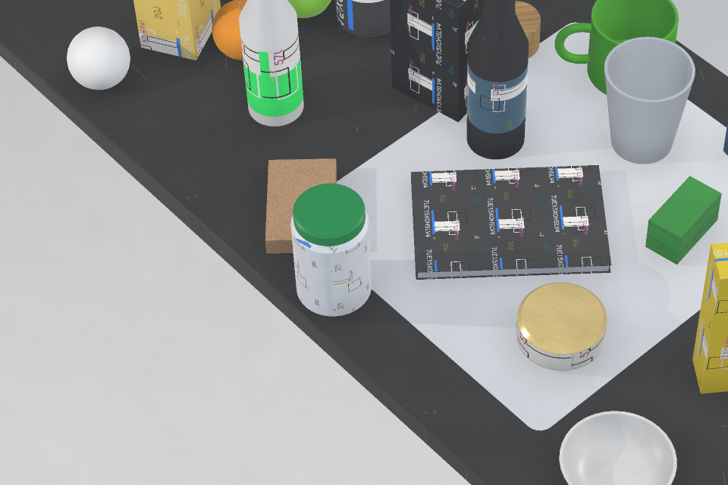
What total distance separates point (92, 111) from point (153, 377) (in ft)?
2.59

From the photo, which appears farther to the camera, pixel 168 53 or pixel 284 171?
pixel 168 53

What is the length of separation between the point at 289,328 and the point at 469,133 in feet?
2.91

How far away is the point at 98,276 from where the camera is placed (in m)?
3.02

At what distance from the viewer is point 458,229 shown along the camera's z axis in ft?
6.74

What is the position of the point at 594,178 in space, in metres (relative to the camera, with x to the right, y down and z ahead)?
(0.233, -0.065, 2.093)

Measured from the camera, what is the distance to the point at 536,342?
1939mm

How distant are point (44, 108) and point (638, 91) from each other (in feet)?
4.46

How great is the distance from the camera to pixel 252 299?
2.99 metres

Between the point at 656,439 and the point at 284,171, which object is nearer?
the point at 656,439

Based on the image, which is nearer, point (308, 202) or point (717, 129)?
point (308, 202)

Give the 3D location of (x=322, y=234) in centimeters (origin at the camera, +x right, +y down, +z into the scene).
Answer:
(-3.8, -0.7, 191.3)

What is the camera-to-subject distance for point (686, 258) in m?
2.04

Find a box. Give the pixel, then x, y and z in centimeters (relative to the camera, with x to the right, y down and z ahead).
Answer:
(683, 220), at (31.1, -2.2, 201.5)

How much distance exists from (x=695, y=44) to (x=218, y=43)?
1.28 m

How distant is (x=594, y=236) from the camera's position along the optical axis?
2045 mm

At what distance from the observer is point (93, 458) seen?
2.83 meters

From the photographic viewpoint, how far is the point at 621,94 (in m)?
2.04

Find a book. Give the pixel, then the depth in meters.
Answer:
(509, 222), 2.060 meters
